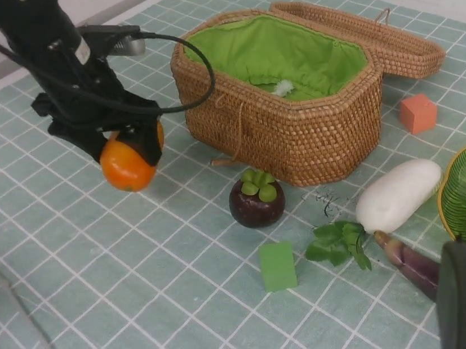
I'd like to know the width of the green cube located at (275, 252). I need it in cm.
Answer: About 3.4 centimeters.
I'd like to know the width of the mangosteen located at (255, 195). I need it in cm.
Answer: About 6.3 centimeters.
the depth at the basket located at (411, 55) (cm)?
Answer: About 69.4 centimeters.
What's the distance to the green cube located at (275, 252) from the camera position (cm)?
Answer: About 53.0 centimeters.
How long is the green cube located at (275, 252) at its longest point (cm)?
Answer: About 4.9 centimeters.
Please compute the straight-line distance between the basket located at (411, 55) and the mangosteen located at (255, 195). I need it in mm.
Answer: About 297 millimeters.
